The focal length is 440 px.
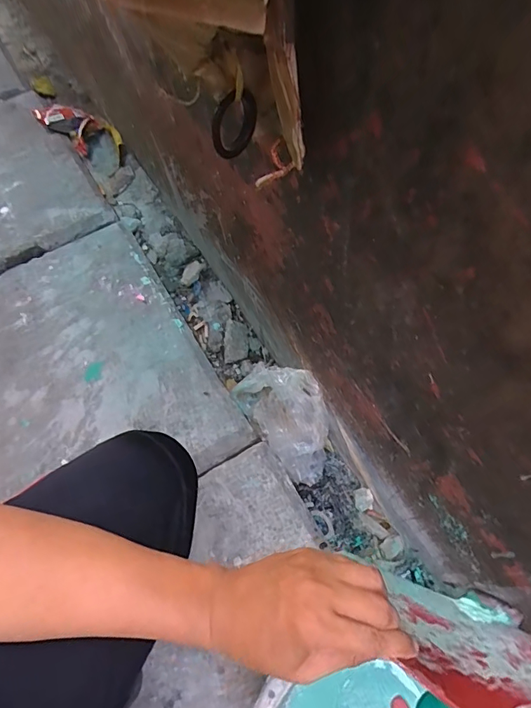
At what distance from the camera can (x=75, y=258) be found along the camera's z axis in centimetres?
96.0

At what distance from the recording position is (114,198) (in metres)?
1.090

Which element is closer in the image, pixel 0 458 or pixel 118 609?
pixel 118 609

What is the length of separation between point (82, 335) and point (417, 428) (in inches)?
25.49

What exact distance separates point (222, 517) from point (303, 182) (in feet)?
1.594

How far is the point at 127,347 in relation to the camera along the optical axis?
82.0cm

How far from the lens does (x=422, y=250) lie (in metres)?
0.298

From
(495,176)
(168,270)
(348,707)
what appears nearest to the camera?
(495,176)

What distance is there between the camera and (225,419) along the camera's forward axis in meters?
0.737

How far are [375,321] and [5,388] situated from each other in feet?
2.354

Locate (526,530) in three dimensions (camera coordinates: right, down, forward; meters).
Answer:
(0.218, 0.147, 0.367)

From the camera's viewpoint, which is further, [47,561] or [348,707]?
[348,707]

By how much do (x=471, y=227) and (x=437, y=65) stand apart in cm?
8.5

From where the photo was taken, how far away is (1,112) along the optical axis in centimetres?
134.2

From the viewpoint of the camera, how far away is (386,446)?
564 millimetres

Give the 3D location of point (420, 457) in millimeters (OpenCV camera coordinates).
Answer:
(170, 113, 483)

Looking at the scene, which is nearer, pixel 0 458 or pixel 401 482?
pixel 401 482

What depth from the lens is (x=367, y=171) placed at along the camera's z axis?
30.6 centimetres

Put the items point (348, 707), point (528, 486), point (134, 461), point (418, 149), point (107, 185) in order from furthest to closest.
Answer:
point (107, 185), point (348, 707), point (134, 461), point (528, 486), point (418, 149)

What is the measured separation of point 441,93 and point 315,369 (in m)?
0.467

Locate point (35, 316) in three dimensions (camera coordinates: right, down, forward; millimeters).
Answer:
(-470, -77, 899)

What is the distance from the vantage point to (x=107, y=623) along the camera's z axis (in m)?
0.311

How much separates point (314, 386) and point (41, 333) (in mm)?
560
